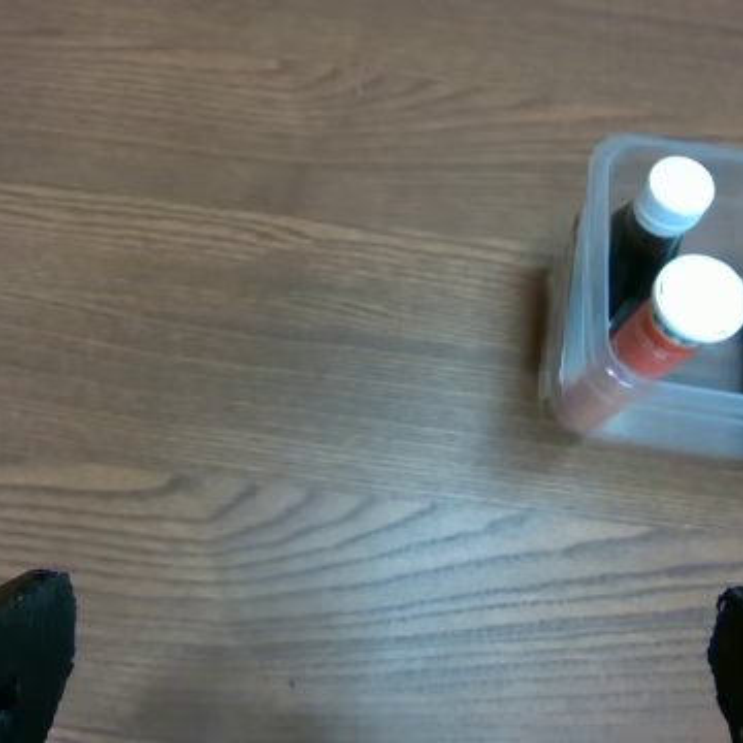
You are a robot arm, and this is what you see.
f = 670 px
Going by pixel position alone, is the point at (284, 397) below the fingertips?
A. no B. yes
A
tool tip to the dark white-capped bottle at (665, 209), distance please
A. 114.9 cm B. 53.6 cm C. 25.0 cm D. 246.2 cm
C
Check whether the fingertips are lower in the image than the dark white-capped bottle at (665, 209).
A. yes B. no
A
